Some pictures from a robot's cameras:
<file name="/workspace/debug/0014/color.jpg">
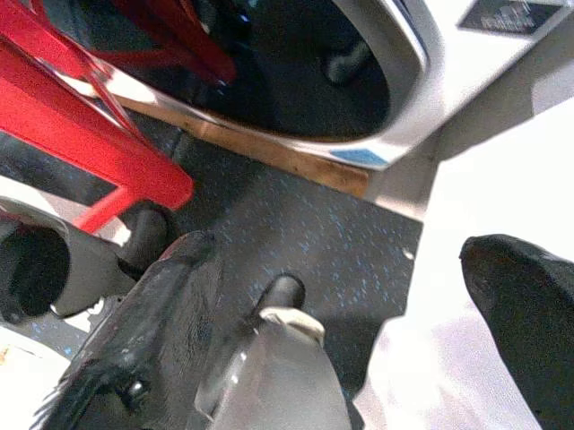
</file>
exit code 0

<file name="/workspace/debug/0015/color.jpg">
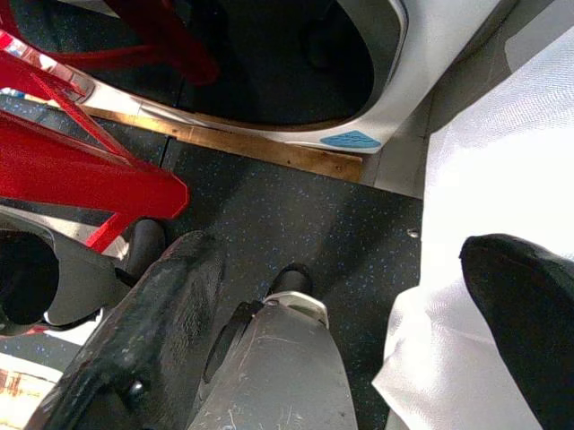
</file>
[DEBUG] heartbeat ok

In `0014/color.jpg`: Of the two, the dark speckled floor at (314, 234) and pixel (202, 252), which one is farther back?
I'd go with the dark speckled floor at (314, 234).

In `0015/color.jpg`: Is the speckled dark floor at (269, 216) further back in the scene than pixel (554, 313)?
Yes.

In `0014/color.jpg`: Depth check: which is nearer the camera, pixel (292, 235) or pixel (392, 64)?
Pixel (392, 64), by the look of it.

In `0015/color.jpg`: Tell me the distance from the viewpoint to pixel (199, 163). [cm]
66.1 cm, roughly.

